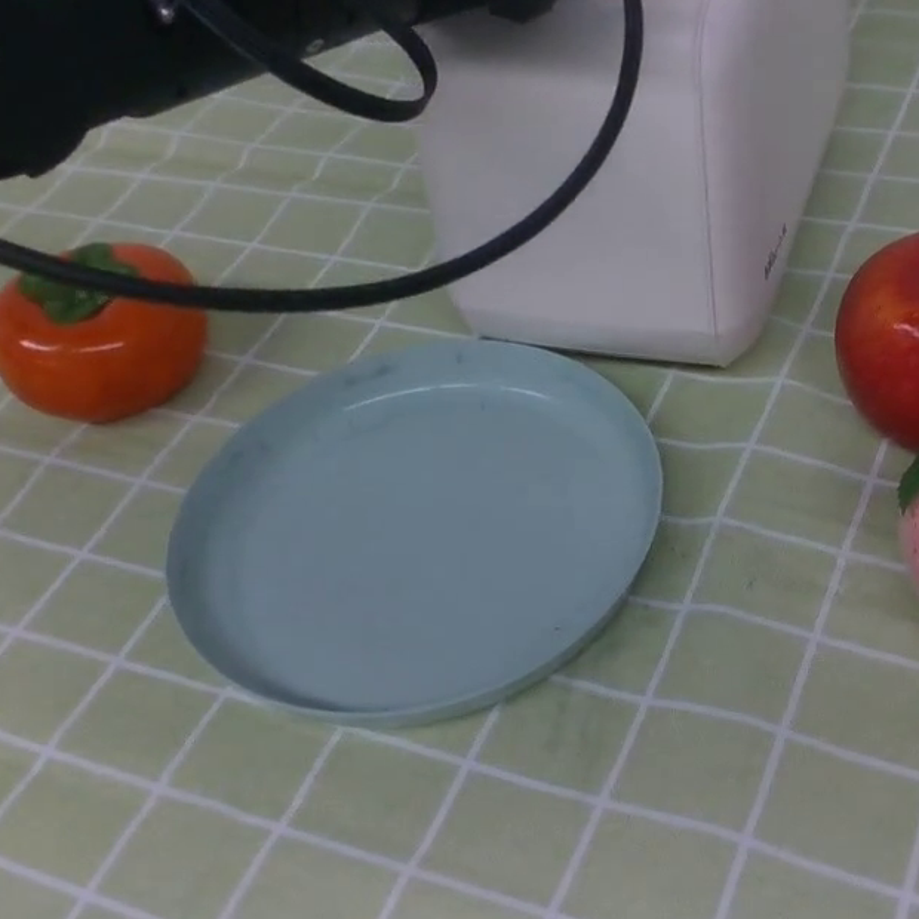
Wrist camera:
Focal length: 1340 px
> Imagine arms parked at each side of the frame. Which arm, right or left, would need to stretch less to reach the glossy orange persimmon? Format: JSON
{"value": "left"}
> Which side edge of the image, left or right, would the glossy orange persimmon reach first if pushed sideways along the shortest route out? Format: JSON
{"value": "left"}
